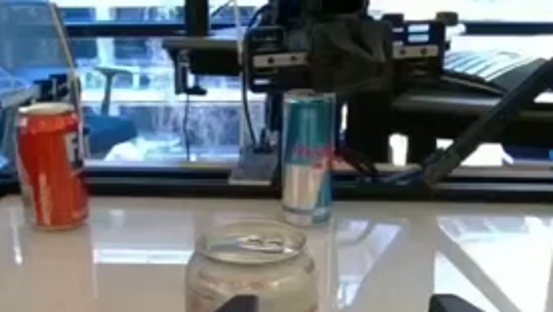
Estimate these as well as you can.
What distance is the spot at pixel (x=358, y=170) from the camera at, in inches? 32.4 in
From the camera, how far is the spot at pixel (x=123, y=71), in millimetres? 3274 mm
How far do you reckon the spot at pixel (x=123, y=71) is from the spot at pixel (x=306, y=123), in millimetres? 2779 mm
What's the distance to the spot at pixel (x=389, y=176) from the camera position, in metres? 0.801 m
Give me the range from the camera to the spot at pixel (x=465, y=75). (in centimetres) 108.2 cm
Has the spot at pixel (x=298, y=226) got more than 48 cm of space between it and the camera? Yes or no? yes
